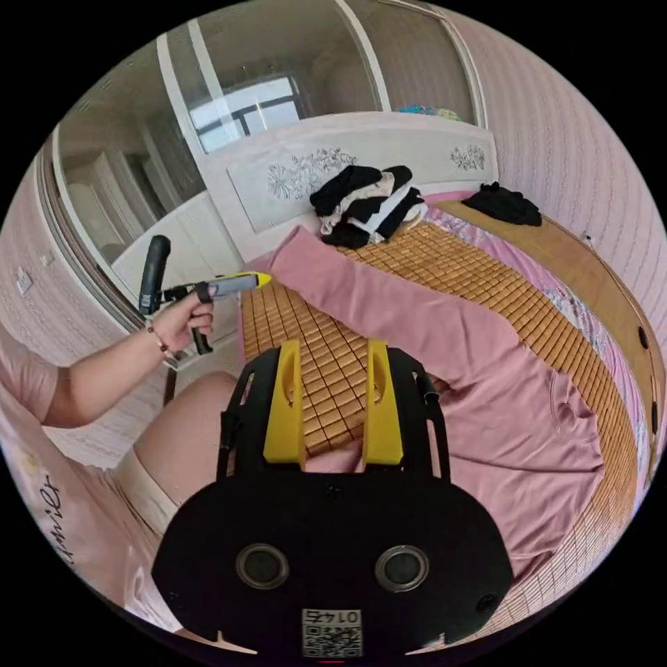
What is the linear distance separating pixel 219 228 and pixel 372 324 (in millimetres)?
906

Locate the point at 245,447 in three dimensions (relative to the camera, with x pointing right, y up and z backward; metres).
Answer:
(-0.032, -0.038, -0.060)

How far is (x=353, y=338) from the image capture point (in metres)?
0.45

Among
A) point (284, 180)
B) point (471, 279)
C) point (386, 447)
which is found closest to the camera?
point (386, 447)

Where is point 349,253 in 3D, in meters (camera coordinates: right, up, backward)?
(0.054, 0.320, -0.680)

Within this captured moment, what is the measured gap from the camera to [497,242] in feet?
1.88

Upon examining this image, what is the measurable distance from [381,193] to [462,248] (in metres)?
0.35

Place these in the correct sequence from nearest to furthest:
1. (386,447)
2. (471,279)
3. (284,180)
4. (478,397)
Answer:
1. (386,447)
2. (478,397)
3. (471,279)
4. (284,180)

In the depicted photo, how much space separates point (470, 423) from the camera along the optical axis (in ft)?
0.93

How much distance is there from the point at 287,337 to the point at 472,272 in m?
0.59

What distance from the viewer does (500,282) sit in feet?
1.48

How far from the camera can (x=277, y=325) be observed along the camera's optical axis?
0.53 meters

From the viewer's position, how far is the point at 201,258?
0.85m

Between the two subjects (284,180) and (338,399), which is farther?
(284,180)

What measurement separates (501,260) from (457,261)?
196mm

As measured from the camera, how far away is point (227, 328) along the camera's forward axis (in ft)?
4.37

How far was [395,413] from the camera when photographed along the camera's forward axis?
2.85 inches

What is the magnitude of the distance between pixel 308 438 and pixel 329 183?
30.59 inches

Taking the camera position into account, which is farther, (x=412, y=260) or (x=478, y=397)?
(x=412, y=260)

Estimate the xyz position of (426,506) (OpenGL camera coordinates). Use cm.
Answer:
(2.5, -4.6, -3.8)

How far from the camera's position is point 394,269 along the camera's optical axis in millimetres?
570

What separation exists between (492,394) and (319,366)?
0.37 metres

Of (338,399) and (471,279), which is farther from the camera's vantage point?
(471,279)
